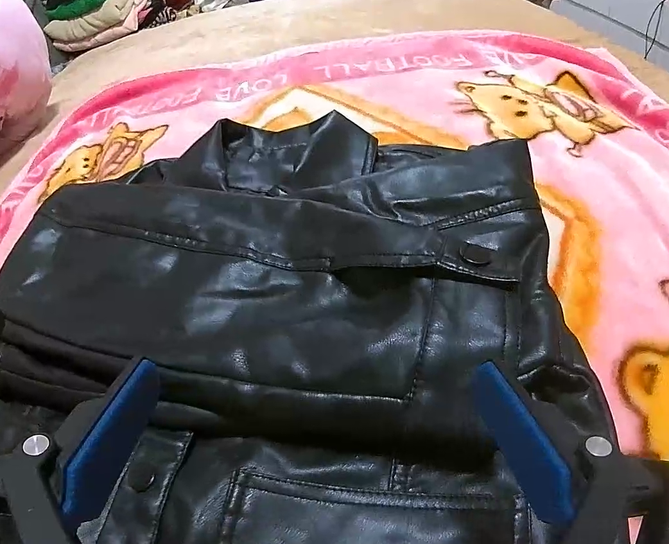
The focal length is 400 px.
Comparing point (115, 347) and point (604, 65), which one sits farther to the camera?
point (604, 65)

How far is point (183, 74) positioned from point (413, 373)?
26.87 inches

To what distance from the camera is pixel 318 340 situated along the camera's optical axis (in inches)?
7.22

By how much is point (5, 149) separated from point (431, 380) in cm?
99.7

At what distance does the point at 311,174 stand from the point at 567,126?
0.952 ft

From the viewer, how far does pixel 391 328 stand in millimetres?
177

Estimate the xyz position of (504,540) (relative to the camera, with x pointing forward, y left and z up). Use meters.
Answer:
(0.127, -0.073, -0.114)

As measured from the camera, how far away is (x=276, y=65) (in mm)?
597

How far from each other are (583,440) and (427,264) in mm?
127

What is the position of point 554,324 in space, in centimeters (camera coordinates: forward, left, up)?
(18.1, -11.4, -2.8)

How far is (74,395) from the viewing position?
0.191 m

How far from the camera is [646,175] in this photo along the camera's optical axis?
0.910ft

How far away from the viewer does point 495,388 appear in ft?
0.338

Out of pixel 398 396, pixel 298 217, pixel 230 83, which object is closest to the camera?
pixel 398 396

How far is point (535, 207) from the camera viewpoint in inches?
9.11

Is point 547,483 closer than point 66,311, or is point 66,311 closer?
point 547,483

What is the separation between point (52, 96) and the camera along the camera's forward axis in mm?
939
